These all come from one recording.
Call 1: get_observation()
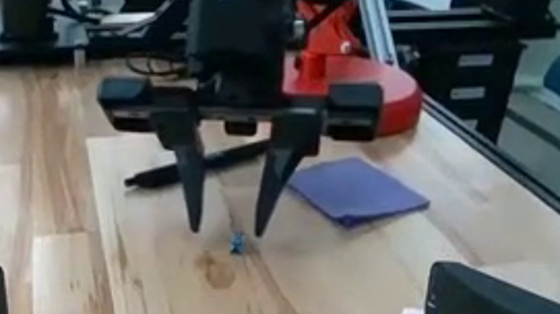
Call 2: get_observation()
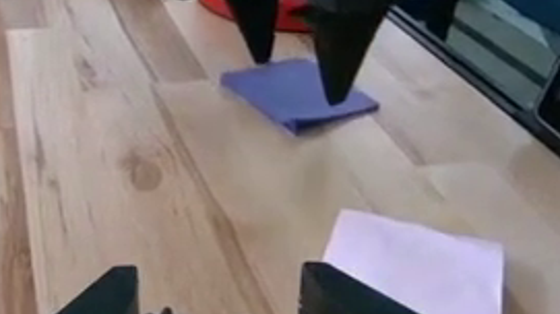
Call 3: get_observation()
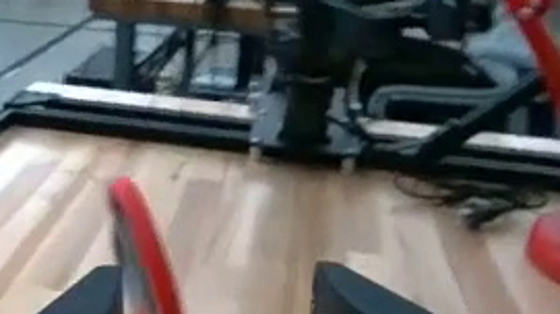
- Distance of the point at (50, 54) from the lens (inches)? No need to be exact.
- 161 inches.
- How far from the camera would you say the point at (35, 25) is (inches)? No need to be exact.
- 183 inches.
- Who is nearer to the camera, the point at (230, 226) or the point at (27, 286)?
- The point at (27, 286).
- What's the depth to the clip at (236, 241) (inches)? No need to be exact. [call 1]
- 17 inches.
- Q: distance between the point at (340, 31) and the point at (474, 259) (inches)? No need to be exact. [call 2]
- 5 inches.
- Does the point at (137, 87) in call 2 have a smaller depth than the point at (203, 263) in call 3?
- Yep.
